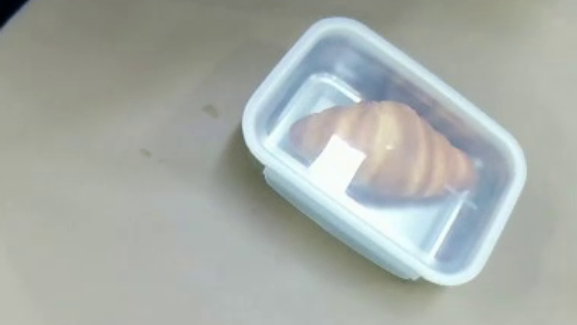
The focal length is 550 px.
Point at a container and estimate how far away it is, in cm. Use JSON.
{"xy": [378, 151], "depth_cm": 38.4}
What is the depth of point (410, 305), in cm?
40.6
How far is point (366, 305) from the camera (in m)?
0.399
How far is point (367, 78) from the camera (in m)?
0.404
